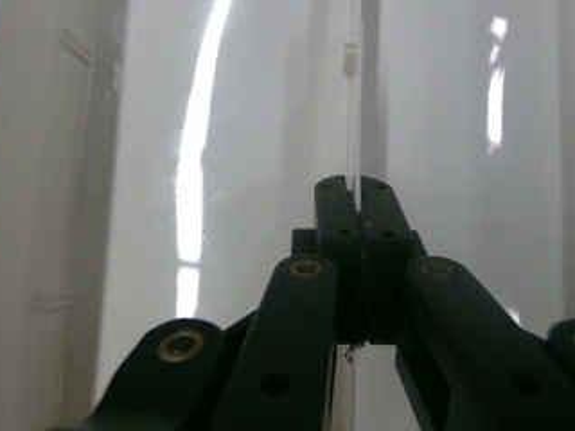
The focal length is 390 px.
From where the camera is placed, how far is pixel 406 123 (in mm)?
184

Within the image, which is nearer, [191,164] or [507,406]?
[507,406]

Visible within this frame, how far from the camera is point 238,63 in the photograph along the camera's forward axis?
19.7 cm

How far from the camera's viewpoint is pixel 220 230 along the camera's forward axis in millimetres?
188

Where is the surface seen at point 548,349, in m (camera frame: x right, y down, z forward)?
(0.042, 0.021, 0.058)

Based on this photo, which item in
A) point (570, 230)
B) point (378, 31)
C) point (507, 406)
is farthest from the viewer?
point (378, 31)

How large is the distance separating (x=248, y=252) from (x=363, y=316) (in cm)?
10.5

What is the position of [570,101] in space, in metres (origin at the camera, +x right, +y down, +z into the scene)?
(0.136, -0.055, 0.174)

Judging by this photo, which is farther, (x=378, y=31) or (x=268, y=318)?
(x=378, y=31)

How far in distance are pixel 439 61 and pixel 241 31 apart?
10.0 cm

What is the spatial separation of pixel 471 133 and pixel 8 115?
19.2 cm

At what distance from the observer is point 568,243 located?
169 mm

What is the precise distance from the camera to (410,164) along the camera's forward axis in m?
0.18

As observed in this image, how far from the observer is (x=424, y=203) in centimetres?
17.9

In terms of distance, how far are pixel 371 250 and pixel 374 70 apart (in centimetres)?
13.3

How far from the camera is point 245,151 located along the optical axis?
0.19 meters

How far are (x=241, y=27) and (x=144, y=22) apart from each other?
50 mm

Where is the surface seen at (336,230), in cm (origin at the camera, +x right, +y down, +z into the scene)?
(1.1, 0.3, 8.9)

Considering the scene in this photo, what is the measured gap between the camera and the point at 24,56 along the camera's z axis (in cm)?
16.1

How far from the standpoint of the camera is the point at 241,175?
19.0 centimetres

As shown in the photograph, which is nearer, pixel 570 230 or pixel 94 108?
pixel 570 230

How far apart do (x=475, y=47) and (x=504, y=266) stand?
4.24 inches

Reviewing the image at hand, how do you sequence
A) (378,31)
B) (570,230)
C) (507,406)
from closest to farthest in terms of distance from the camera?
(507,406) → (570,230) → (378,31)
